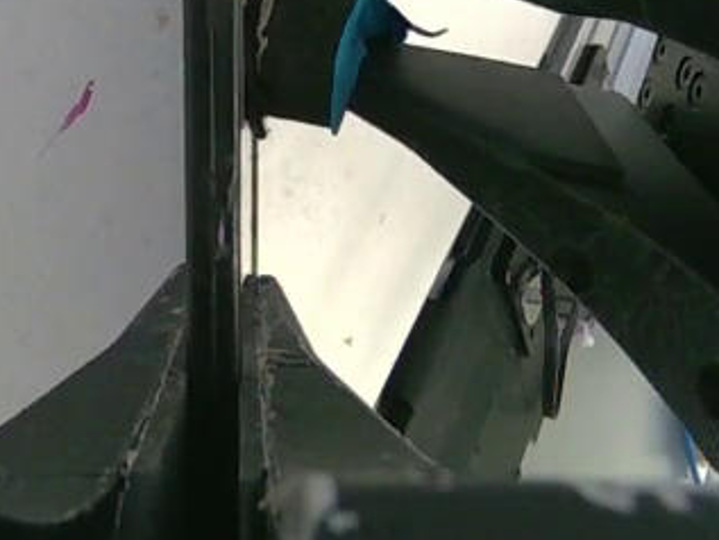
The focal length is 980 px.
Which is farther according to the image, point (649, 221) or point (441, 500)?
point (649, 221)

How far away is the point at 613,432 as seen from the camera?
2.375 feet

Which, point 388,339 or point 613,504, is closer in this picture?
point 613,504

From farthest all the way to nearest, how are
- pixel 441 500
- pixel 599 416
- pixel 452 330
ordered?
pixel 599 416 > pixel 452 330 > pixel 441 500

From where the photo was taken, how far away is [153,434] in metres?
0.085

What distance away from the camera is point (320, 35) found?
160 millimetres

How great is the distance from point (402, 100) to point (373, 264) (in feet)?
0.695

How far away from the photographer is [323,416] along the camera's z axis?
9.1cm

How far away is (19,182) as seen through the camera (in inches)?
8.99

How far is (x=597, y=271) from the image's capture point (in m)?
0.161

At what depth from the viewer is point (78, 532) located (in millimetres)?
45

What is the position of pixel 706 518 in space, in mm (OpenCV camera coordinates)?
(12, 8, 36)

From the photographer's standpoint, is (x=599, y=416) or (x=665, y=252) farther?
(x=599, y=416)

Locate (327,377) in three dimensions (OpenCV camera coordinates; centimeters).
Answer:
(-0.4, 1.1, 10.1)

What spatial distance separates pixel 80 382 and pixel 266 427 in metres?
0.022

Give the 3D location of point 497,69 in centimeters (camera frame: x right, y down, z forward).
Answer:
(2.8, -4.1, 20.1)

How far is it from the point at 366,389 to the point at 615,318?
241 millimetres

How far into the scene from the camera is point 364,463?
0.080 m

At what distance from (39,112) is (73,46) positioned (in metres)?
0.020

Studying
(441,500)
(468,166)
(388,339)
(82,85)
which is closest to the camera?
(441,500)

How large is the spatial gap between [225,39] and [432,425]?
36.5 cm

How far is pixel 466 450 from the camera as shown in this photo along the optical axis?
485 millimetres

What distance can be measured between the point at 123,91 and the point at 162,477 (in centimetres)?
19.5
